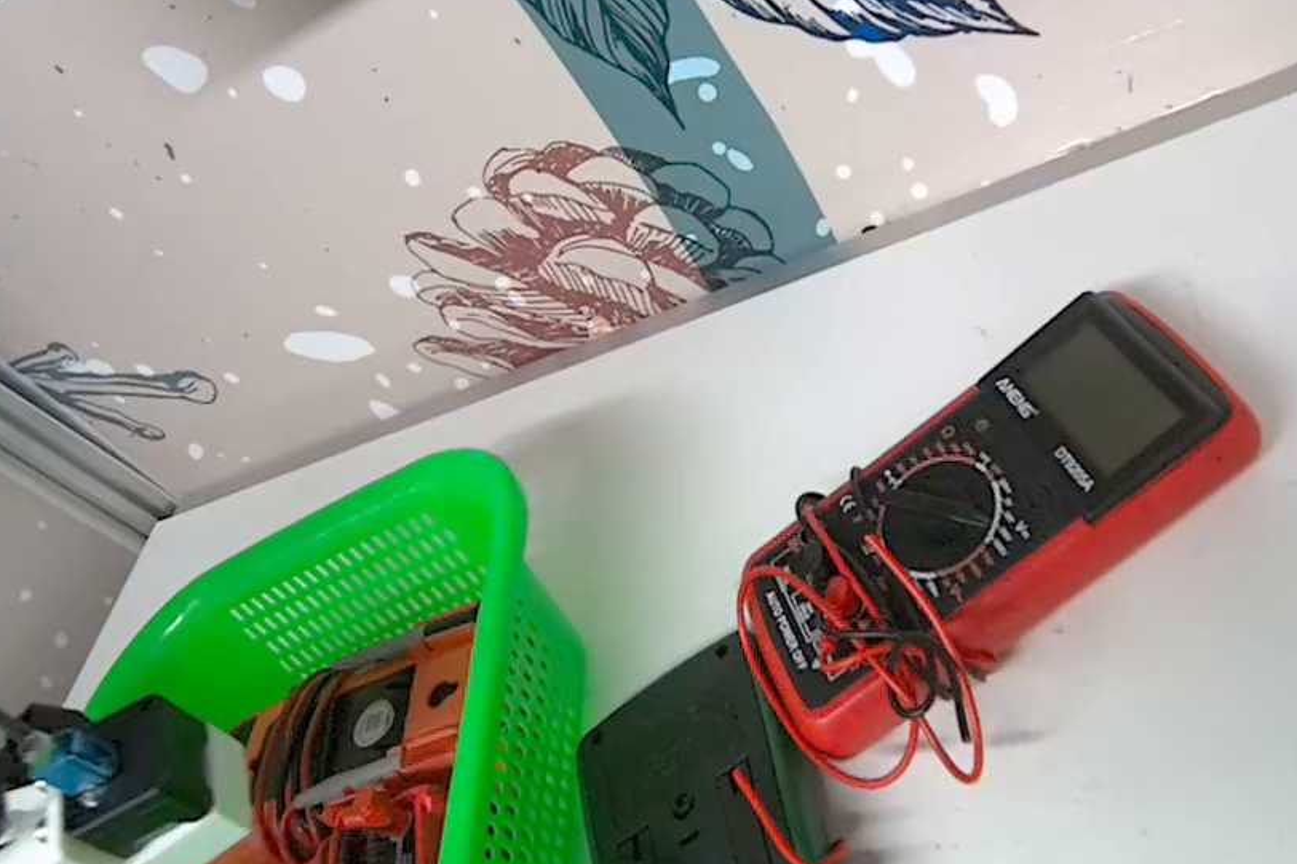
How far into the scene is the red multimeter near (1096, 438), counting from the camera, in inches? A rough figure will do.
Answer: 15 in, roughly.
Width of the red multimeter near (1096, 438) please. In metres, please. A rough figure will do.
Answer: I'd estimate 0.08 m.
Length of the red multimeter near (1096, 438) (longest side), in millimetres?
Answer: Around 188 mm, longest side.
